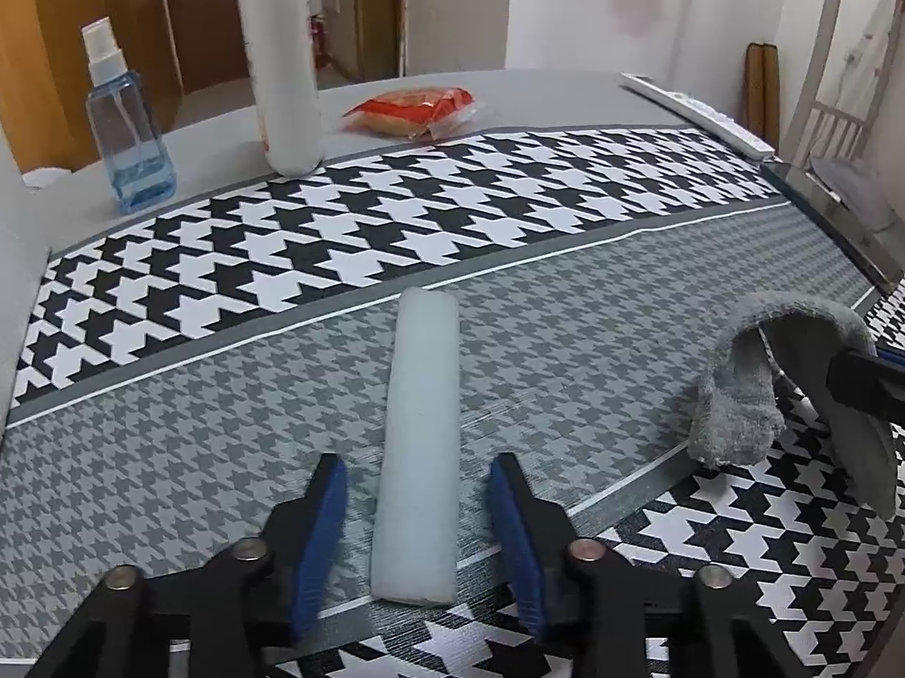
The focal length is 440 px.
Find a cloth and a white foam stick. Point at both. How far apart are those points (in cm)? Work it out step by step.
Cloth: at (739, 419), depth ~ 10.7 cm
White foam stick: at (419, 491), depth ~ 11.6 cm
Offset across the image ~ 9.8 cm
Depth offset = 11.6 - 10.7 = 0.9 cm
Total distance = sqrt(offset across the image**2 + depth offset**2) = sqrt(9.8**2 + 0.9**2) = 9.8 cm
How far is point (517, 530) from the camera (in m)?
0.089
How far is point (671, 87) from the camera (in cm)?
131.5
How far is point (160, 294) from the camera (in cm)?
18.2
